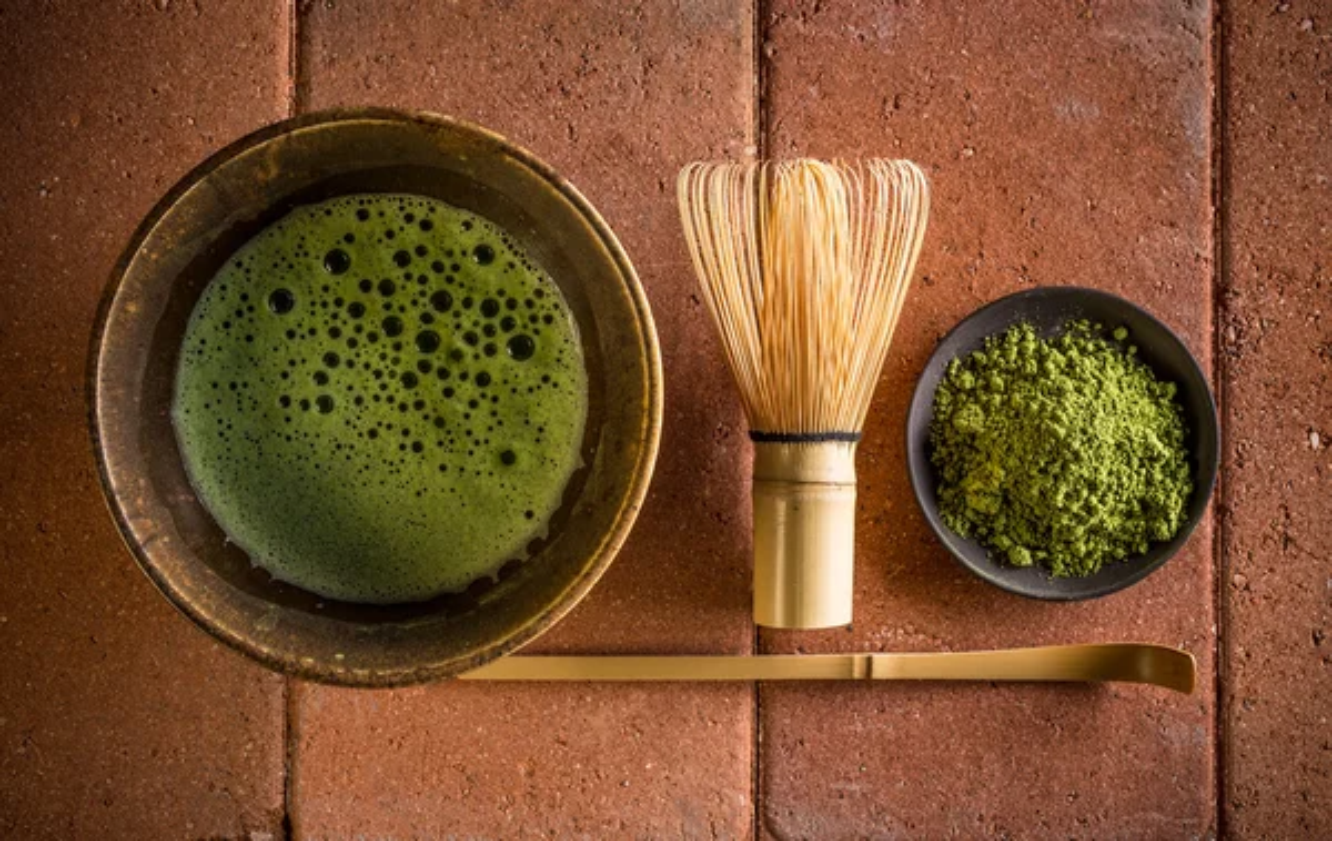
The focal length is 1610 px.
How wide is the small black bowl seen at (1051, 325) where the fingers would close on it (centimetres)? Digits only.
7
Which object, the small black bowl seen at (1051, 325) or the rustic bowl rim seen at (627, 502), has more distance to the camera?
small black bowl
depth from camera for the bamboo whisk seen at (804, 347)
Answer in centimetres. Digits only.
36
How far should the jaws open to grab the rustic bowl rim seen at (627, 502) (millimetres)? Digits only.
115
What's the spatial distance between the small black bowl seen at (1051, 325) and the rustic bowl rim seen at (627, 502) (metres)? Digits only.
0.12
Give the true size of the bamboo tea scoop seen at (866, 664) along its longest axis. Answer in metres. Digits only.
0.17
